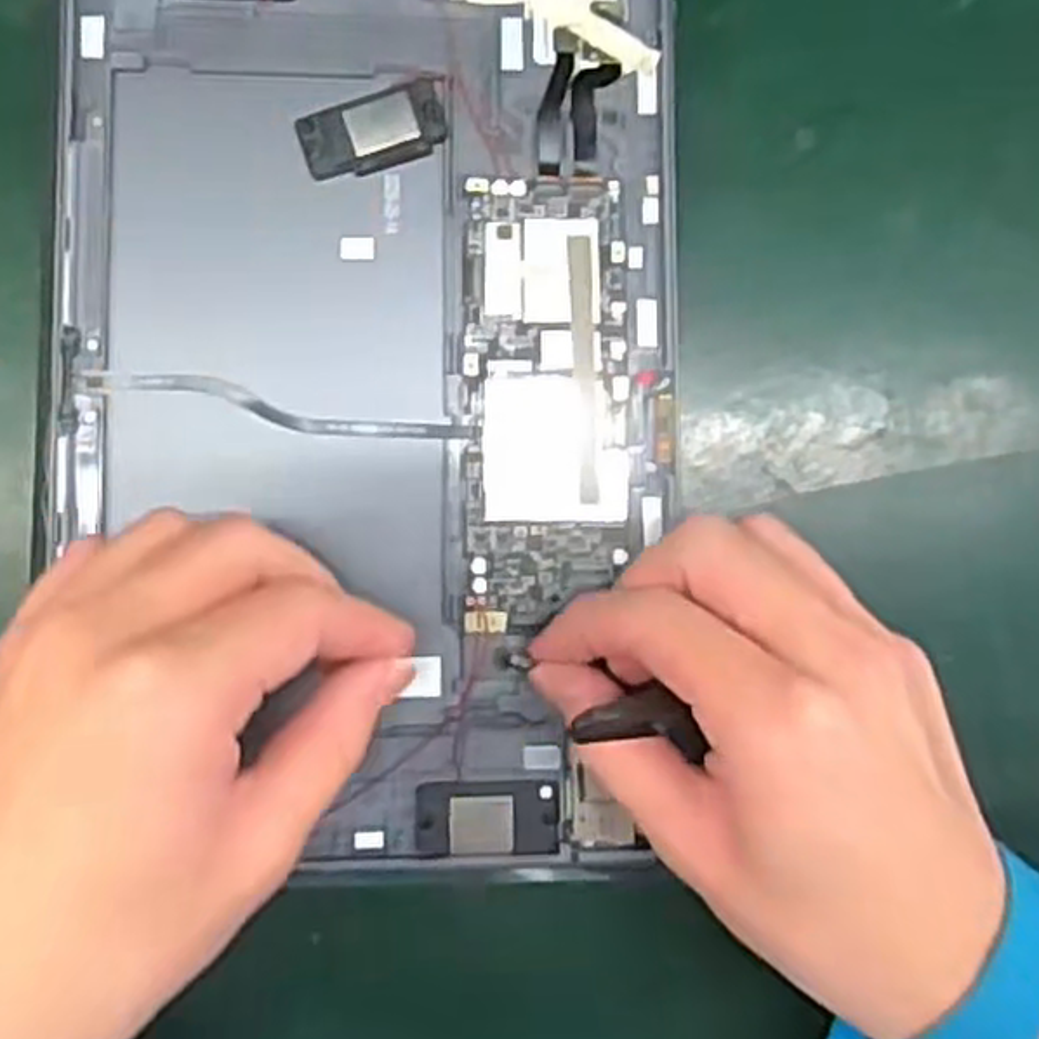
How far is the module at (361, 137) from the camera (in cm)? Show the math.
Endpoints: (302, 156), (445, 110)
Actual size ≈ 4.2 cm
Size in the image = √((445 - 302)² + (156 - 110)²) = 150 px
Focal length ≈ 1170 px
Depth = focal length · actual size / size in the image = 1170 · 4.2 / 150 = 32.8 cm
